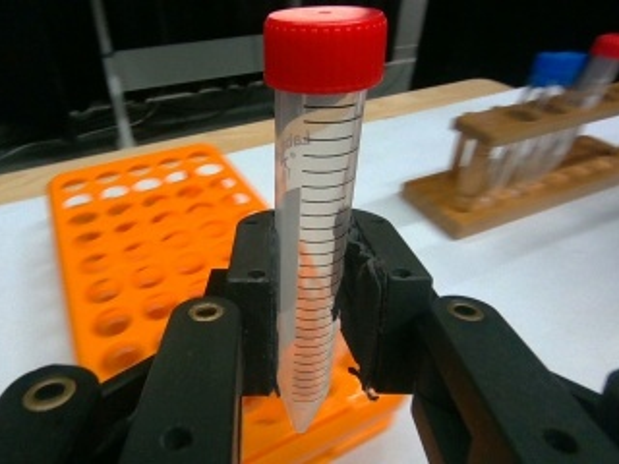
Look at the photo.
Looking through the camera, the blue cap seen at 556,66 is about 269 mm away.
